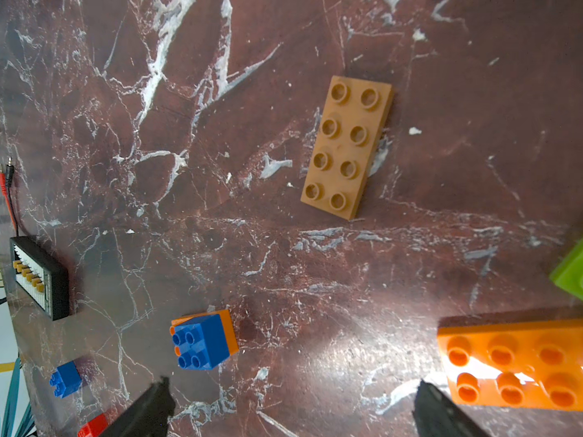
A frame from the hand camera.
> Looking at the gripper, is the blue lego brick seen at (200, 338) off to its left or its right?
Left
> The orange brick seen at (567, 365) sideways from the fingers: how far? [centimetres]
Right 11.1 cm
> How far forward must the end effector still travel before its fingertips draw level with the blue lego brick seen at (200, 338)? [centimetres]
~8.2 cm
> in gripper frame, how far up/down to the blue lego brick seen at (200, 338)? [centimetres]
Down 5.8 cm
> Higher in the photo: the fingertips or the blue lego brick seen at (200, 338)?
The blue lego brick seen at (200, 338)
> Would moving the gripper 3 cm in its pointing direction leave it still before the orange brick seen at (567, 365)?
No
